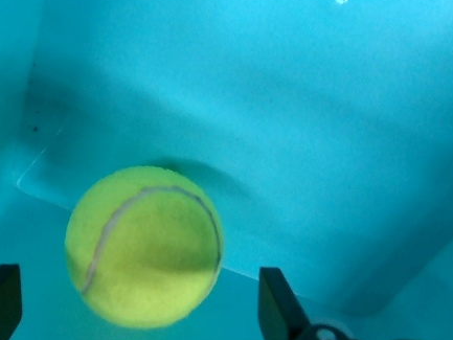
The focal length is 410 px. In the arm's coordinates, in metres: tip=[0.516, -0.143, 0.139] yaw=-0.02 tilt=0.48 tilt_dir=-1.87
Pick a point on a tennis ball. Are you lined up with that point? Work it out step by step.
Tennis ball: pixel (142, 246)
Spot straight below the gripper: (144, 271)
Offset right in the picture ≈ -0.001 m
Offset up in the picture ≈ 0.008 m
Picture right, in the arm's axes = (cos(yaw), sin(yaw)) = (cos(-0.02), sin(-0.02)) = (1.000, -0.020)
Picture up, in the arm's axes = (-sin(yaw), cos(yaw)) = (0.020, 1.000)
Move = offset right × picture right + offset up × picture up = -0.001 × (1.000, -0.020) + 0.008 × (0.020, 1.000) = (-0.001, 0.008) m
Goal = tip + move = (0.516, -0.143) + (-0.001, 0.008) = (0.515, -0.135) m
Distance to move = √((-0.001)² + 0.008²) = 0.008 m
Lined up (within 0.02 m)? 0.008 < 0.02, so yes
